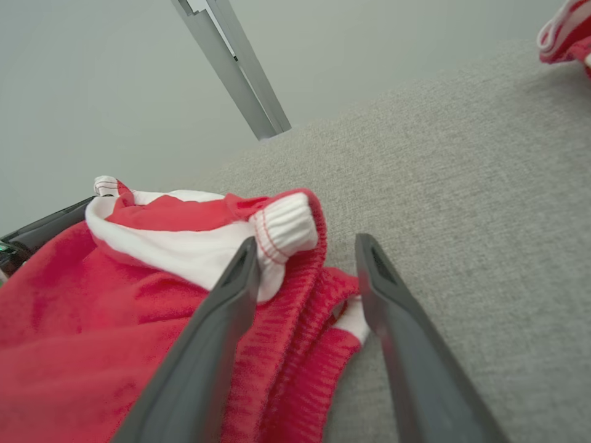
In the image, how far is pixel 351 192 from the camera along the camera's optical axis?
15.9 cm

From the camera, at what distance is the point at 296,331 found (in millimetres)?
98

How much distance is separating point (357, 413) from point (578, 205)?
0.102 meters

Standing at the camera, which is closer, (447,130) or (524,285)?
(524,285)

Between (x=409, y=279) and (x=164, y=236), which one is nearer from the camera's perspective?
(x=409, y=279)

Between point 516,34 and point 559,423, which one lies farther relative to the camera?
point 516,34

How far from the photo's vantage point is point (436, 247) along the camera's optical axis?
0.115 m

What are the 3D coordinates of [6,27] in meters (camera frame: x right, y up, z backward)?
(-0.479, 0.322, -0.473)

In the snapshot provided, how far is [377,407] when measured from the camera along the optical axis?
88mm

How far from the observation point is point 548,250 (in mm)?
96

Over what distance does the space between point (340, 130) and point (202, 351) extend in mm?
188

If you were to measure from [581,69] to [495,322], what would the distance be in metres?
0.154

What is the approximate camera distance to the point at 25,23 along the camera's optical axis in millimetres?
469

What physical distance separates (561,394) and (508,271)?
0.122ft

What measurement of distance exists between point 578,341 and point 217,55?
558 millimetres

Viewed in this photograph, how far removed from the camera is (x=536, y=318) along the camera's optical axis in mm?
85

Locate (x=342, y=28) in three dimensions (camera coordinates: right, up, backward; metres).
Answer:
(0.070, 0.290, -0.450)

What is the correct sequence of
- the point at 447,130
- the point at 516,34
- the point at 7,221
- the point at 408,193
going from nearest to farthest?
the point at 408,193 → the point at 447,130 → the point at 516,34 → the point at 7,221

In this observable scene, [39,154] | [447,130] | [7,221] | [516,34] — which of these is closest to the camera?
[447,130]

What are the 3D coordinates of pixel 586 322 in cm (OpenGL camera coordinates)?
(7.9, -2.8, -7.9)

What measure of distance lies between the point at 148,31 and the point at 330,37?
29.1 cm

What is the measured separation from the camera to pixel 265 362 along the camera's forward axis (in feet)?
0.293

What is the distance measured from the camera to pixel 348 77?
49.8 cm
